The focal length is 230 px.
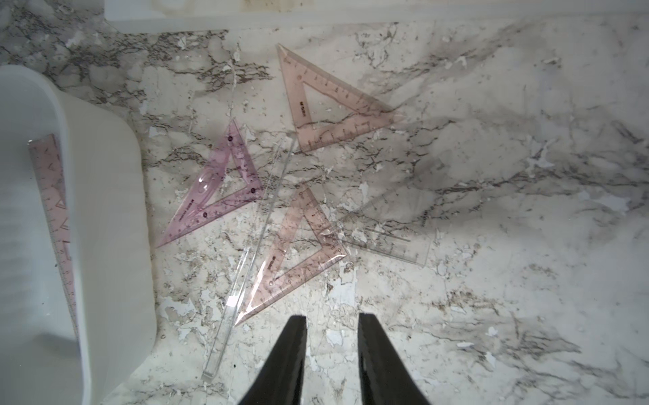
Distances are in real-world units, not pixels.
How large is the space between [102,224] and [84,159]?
0.043 metres

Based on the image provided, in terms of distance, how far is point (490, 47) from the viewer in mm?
169

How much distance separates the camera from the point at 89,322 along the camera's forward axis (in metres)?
0.148

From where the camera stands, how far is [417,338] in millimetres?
180

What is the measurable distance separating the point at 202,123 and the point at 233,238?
0.328 ft

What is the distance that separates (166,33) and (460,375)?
367mm

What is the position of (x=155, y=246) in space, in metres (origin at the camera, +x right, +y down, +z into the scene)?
(-0.158, 0.039, 0.211)

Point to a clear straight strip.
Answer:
[253, 245]

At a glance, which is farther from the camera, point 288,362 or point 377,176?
point 377,176

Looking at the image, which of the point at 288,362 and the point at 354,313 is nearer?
the point at 288,362

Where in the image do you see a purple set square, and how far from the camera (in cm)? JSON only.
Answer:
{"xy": [218, 196], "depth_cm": 20.2}

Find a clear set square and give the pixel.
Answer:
(386,238)

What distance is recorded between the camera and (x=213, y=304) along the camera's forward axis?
20.4cm

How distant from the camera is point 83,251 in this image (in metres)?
0.149

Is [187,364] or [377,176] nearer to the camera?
[377,176]

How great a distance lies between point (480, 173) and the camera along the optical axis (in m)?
0.172

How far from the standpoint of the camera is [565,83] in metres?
0.163

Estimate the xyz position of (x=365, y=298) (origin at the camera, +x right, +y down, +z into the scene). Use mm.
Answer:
(32, 74, 185)

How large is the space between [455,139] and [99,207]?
0.266 metres

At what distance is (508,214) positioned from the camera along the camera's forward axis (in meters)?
0.170
